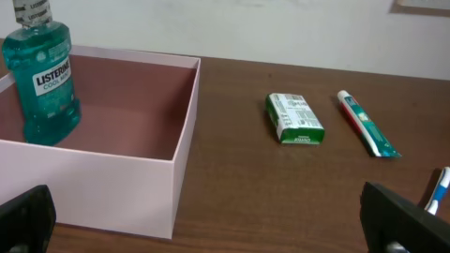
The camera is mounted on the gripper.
**For a grab at the centre of this view, which way should the robot correct to get the teal Colgate toothpaste tube, left or right?**
right

**For someone facing the camera, would it be right to tell them the teal Colgate toothpaste tube is on their left compared to the teal mouthwash bottle at x=37, y=46?**
yes

**If the camera pans steadily, which direction, left or right, makes the teal mouthwash bottle at x=37, y=46 drop out of view soonest?**
right

